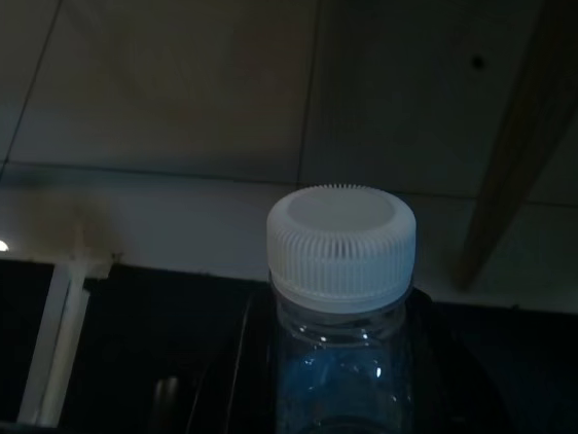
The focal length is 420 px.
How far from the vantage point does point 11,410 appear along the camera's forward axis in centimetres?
55.9

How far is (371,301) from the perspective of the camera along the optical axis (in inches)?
2.74

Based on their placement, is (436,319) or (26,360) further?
(26,360)

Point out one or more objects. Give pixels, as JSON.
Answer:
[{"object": "clear water bottle", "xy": [341, 243]}]

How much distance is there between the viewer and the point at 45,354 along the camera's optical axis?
574 mm

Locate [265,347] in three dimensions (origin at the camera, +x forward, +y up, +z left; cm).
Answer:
(6.9, -2.1, 0.4)

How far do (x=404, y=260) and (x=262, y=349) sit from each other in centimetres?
2.8

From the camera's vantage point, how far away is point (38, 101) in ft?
2.346

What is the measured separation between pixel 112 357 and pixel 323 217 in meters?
0.581

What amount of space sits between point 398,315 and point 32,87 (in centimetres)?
84.0

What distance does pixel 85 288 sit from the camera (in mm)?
593

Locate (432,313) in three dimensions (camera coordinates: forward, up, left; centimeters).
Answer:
(7.5, -1.7, -2.6)

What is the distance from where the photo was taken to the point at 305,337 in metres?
0.074

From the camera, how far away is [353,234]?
6.8 cm

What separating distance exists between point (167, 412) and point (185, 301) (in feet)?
0.460

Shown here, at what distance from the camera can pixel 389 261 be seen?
0.226 feet

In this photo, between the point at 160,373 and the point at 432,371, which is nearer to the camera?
the point at 432,371
